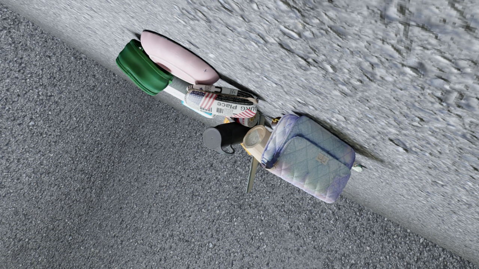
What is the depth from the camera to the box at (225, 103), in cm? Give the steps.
Edge pixels: (184, 96), (256, 107)
Actual size across the line of sight ≈ 16.0 cm
Size in pixels = √((256 − 184)² + (107 − 96)²) = 73 px
Focal length ≈ 340 px
Depth = focal length × actual size ÷ size in pixels = 340 × 16.0 ÷ 73 = 74.5 cm
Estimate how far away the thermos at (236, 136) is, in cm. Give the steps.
Edge pixels: (223, 154), (262, 116)
Actual size across the line of sight ≈ 15.6 cm
Size in pixels = √((262 − 223)² + (154 − 116)²) = 54 px
Depth = focal length × actual size ÷ size in pixels = 340 × 15.6 ÷ 54 = 98.2 cm
